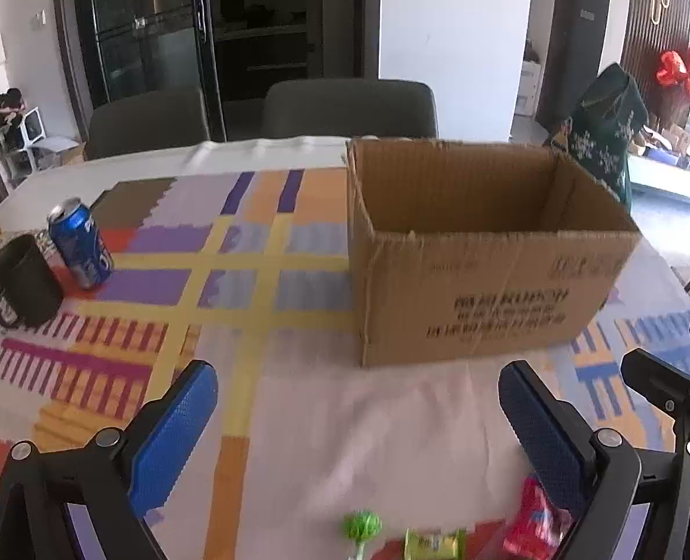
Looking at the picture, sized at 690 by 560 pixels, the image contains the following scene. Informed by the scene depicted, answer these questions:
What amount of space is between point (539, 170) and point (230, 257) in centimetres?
36.8

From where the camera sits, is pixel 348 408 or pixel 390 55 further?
pixel 390 55

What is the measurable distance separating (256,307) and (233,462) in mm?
165

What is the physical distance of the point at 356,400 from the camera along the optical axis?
0.943 feet

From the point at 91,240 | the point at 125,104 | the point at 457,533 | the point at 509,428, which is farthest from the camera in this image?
the point at 125,104

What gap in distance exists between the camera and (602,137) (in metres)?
0.348

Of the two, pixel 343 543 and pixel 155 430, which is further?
pixel 343 543

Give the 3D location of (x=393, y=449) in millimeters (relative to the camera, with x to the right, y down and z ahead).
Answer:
(37, 133, 255)

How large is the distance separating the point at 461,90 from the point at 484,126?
20.3cm

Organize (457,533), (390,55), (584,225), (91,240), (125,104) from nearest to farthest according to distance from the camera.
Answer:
(457,533) → (584,225) → (91,240) → (125,104) → (390,55)

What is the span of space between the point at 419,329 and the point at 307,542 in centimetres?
18.3

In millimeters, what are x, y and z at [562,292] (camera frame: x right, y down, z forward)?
(172, 12, 246)

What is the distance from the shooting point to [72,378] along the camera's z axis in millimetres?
287

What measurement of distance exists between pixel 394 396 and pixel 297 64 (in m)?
3.309

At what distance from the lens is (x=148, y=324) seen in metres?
0.343

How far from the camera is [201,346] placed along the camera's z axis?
0.326m

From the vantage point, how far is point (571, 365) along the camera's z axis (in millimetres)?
296

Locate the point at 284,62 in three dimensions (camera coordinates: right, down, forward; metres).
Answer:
(-0.574, -1.990, 2.806)

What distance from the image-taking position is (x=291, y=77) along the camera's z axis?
9.521ft

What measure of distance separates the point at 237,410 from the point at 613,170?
520 millimetres

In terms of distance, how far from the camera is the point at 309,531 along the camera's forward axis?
208 mm

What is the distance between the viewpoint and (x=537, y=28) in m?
2.511

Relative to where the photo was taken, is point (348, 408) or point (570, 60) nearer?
point (348, 408)
